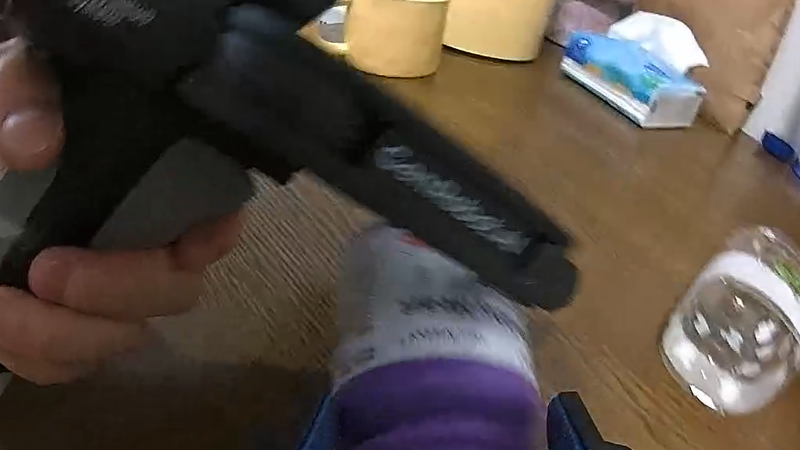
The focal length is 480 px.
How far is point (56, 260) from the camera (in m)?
0.084
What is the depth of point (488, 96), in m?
0.405
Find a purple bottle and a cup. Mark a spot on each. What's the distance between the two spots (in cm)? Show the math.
Purple bottle: at (435, 384), depth: about 10.8 cm
Cup: at (396, 22), depth: about 36.4 cm
Offset across the image: about 24.0 cm
Depth offset = 36.4 - 10.8 = 25.6 cm
Total distance = sqrt(offset across the image^2 + depth offset^2) = sqrt(24.0^2 + 25.6^2) = 35.1 cm
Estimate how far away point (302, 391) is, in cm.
16.8
